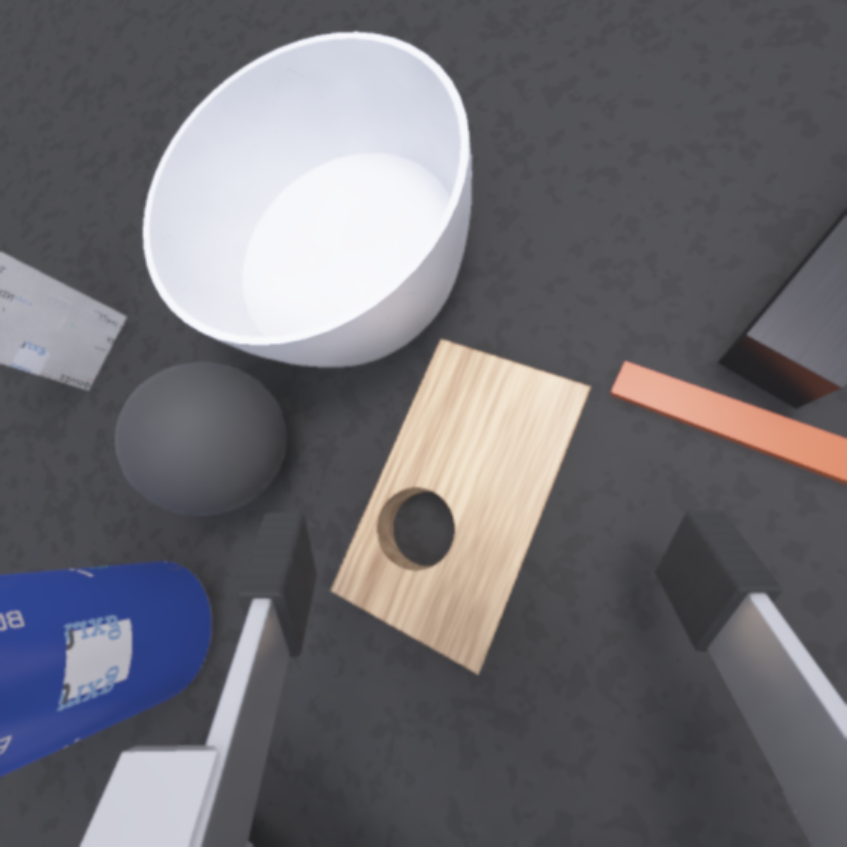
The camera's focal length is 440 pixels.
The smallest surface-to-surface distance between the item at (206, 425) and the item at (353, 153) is 7 millimeters.
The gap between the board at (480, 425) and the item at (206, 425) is 38 millimeters.
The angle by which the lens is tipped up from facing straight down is 20°.
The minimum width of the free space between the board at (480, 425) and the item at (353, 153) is 11 millimeters.
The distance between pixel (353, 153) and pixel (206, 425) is 146 millimeters.
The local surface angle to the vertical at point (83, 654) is 0°.
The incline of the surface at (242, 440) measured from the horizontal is 63°.
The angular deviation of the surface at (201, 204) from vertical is 10°.
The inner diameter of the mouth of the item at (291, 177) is 119 millimeters.
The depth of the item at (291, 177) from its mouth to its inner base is 44 millimeters.
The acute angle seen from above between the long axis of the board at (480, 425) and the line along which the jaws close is 65°.
